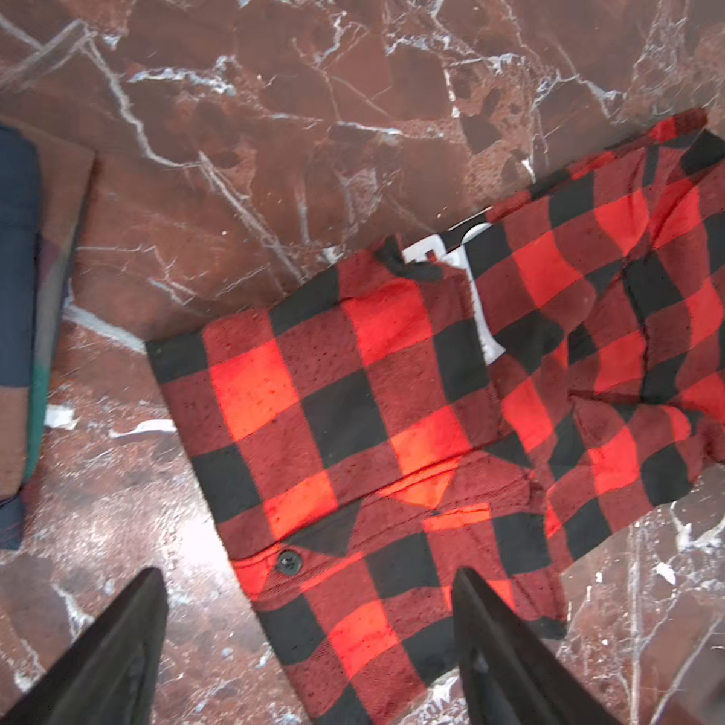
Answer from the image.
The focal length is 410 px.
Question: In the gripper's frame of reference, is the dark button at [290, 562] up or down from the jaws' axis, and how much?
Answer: 107 millimeters down

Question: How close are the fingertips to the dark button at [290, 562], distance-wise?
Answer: 142 millimeters

